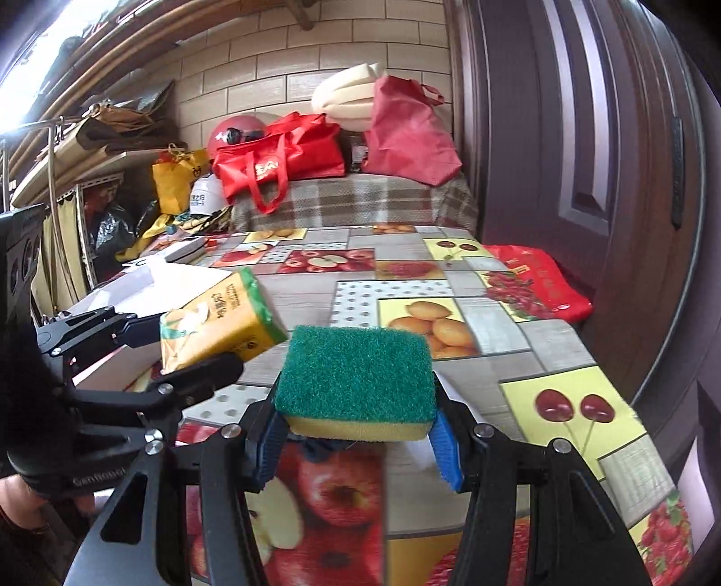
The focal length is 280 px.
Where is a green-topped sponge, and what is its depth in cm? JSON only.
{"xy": [349, 383], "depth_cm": 9.8}
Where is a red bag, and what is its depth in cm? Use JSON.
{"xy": [409, 143], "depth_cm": 63.8}
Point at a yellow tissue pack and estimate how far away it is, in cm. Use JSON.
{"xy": [231, 318], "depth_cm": 13.3}
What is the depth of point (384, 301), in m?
0.35
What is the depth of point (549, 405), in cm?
17.9
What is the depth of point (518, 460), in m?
0.06
